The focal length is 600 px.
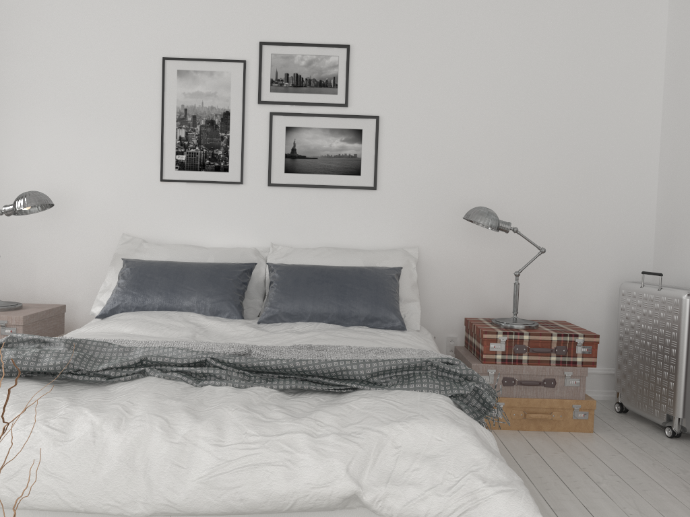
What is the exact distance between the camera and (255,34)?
3.92m

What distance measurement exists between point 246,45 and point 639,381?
3223 millimetres

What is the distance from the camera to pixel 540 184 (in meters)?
3.98

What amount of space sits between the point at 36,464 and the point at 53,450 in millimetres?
53

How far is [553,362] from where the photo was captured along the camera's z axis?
10.9ft

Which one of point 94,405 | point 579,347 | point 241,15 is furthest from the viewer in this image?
point 241,15

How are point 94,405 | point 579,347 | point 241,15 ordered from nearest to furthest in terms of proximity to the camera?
1. point 94,405
2. point 579,347
3. point 241,15

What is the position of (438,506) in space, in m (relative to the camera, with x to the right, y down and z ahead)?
(0.25, 0.67, 1.62)

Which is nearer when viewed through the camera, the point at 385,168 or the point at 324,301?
the point at 324,301

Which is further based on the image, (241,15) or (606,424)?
(241,15)

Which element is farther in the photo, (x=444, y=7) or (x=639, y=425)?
(x=444, y=7)

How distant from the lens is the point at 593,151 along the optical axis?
3.97m

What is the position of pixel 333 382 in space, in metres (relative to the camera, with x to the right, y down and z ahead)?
(-0.04, 0.44, 2.13)

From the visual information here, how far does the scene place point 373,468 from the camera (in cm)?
170

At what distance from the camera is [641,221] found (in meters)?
3.99

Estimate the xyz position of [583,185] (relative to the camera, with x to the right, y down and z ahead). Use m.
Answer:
(1.59, -0.49, 3.98)

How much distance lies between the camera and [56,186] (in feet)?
13.0

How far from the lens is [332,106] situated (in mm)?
3944

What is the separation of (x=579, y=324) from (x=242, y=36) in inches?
116

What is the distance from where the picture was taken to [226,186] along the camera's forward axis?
13.0 ft

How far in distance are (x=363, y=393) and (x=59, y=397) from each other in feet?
3.24

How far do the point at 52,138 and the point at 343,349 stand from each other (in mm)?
2641

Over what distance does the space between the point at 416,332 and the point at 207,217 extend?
160cm
